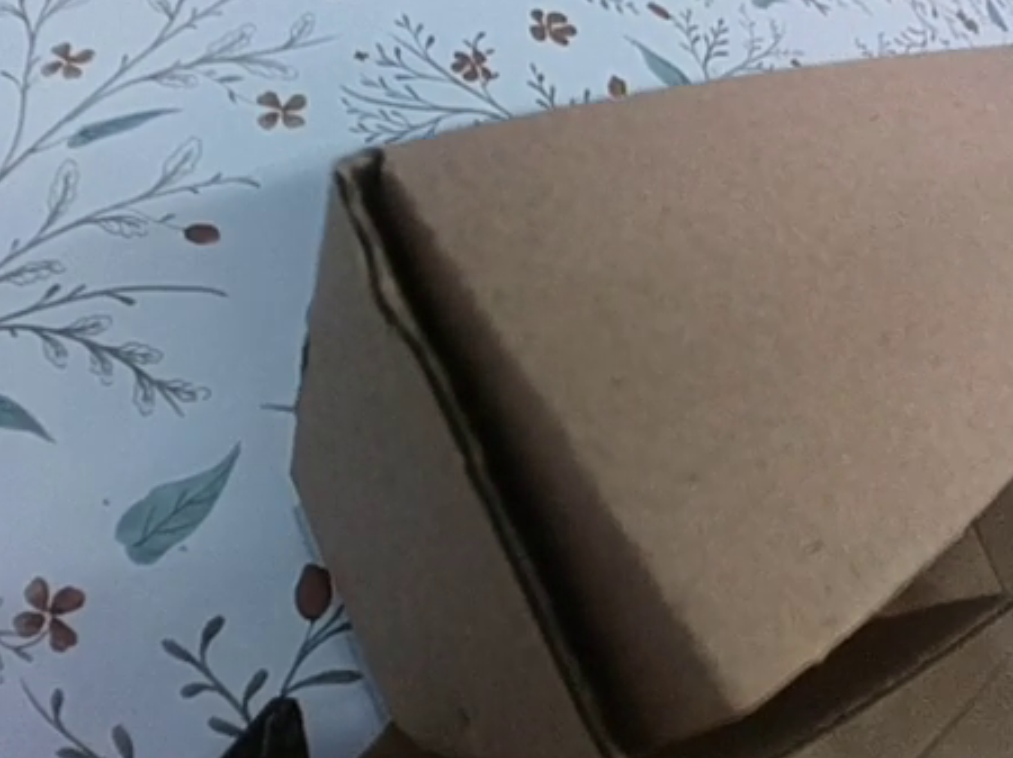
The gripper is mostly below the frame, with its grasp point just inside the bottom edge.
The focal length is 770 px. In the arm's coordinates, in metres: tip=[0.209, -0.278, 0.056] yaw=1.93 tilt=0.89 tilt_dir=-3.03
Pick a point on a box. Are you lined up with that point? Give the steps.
Box: at (683, 372)
Going straight down, the gripper lands at: (406, 716)
Offset right in the image: about -0.004 m
Offset up in the image: about 0.029 m
Image right, in the arm's axes = (cos(yaw), sin(yaw)) = (cos(1.93), sin(1.93)) = (-0.352, 0.936)
Image up, in the arm's axes = (-sin(yaw), cos(yaw)) = (-0.936, -0.352)
Move = offset right * image right + offset up * image up = -0.004 * (-0.352, 0.936) + 0.029 * (-0.936, -0.352) = (-0.026, -0.014) m
Target = tip + move = (0.209, -0.278) + (-0.026, -0.014) = (0.183, -0.292) m
Length of the move = sqrt((-0.026)^2 + (-0.014)^2) = 0.030 m
Lined up (within 0.02 m)? 0.030 >= 0.02, so no
